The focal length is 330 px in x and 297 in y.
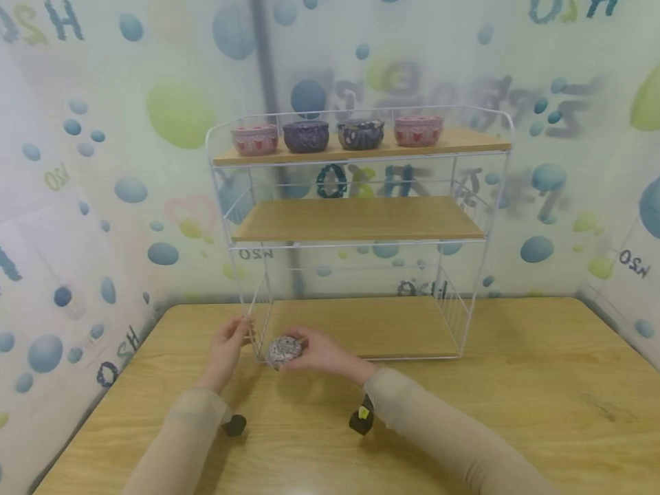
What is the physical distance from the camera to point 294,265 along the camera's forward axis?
30.05 inches

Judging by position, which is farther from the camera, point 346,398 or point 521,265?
point 521,265

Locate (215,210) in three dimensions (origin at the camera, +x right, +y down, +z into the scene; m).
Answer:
(-0.252, -0.091, 0.716)

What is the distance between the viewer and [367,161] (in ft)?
2.139

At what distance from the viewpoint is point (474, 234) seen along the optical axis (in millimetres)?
483

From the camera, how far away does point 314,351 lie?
50.4 centimetres

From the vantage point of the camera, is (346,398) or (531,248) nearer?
(346,398)

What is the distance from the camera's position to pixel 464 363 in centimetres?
61.9

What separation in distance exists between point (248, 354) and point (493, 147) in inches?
22.53

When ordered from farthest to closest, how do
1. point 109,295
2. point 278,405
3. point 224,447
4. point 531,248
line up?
point 531,248
point 109,295
point 278,405
point 224,447

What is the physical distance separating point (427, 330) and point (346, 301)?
0.621ft

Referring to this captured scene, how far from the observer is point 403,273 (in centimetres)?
77.5

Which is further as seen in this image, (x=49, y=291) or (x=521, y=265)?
(x=521, y=265)

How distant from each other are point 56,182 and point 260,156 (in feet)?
1.147

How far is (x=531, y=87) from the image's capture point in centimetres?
57.9

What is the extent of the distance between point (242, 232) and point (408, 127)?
293 millimetres

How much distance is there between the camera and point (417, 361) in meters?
0.616

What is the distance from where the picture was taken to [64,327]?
20.29 inches

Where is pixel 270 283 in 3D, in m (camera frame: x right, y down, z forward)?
(-0.141, 0.093, 0.768)

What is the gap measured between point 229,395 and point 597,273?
806 millimetres

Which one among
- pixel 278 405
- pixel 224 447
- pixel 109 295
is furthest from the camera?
pixel 109 295

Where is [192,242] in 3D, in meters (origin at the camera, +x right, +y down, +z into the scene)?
(-0.317, -0.014, 0.746)

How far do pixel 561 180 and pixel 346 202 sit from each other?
42.2cm
